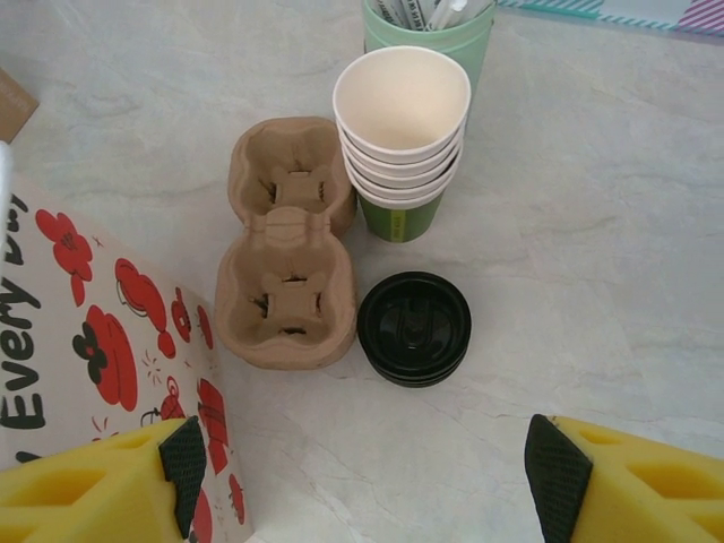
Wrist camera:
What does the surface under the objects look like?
pale grey, marble-like
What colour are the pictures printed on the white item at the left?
red and black
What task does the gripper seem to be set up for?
packing takeaway drinks
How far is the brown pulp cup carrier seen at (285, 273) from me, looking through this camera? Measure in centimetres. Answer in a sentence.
The camera is 37.7 centimetres from the brown pulp cup carrier seen at (285, 273).
